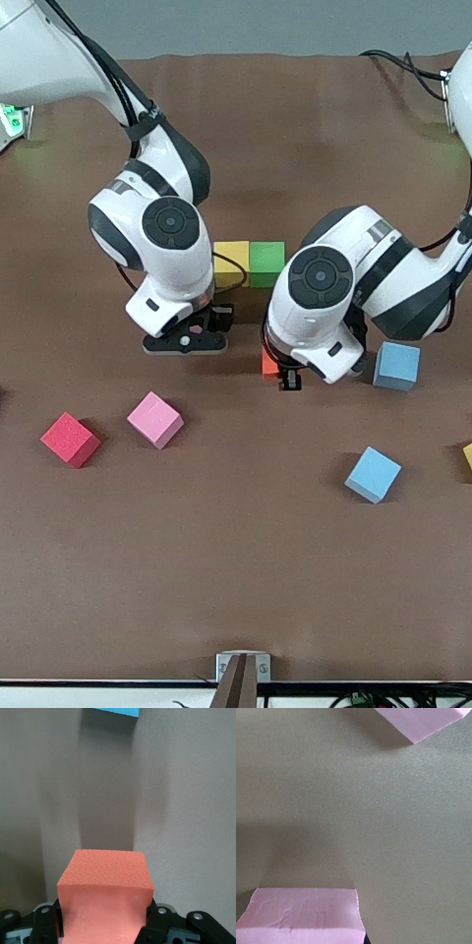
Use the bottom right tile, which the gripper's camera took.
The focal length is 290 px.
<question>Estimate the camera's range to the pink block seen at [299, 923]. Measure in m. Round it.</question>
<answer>0.12 m</answer>
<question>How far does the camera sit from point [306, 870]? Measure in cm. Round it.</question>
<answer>18 cm</answer>
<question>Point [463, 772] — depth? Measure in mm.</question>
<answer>183 mm</answer>
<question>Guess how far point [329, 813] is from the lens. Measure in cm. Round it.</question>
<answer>18 cm</answer>
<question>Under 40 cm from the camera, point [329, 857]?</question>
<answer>yes</answer>
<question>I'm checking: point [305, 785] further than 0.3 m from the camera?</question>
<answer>no</answer>
